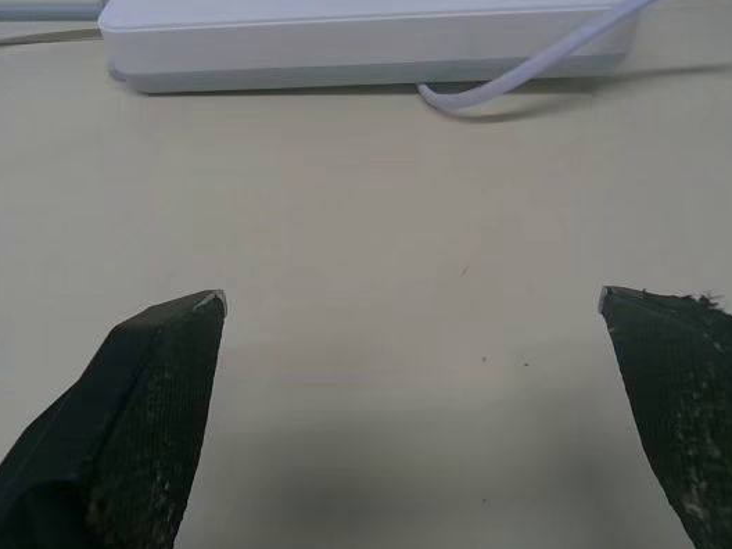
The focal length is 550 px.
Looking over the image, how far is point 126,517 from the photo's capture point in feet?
0.209

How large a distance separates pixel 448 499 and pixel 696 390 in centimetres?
5.7

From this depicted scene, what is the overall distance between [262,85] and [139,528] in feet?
0.571

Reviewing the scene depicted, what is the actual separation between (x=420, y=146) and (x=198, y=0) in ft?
0.315

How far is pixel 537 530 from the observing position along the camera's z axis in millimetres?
105

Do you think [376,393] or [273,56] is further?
[273,56]

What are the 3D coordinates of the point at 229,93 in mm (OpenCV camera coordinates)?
(-54, -71, 213)

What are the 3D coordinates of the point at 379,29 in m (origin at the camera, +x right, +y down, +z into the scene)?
(0.005, -0.084, 0.184)

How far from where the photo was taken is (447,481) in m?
0.115

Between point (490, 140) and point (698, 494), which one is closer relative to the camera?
point (698, 494)

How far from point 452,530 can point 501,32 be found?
0.506 ft

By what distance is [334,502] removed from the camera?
110 mm

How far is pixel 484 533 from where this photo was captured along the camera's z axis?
108 millimetres

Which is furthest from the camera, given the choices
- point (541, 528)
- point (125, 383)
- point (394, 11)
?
point (394, 11)

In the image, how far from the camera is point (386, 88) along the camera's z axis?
20.8cm

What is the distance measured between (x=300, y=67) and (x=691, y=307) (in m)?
0.159

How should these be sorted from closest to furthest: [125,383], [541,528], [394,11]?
[125,383]
[541,528]
[394,11]

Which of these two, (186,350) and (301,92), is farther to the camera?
(301,92)

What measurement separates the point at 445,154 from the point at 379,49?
45 mm

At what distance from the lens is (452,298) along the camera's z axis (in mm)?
146

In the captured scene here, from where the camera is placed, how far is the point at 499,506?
0.361ft

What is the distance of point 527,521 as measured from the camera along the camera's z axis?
10.7 cm

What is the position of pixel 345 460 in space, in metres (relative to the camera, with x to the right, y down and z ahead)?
(-0.004, 0.039, 0.117)
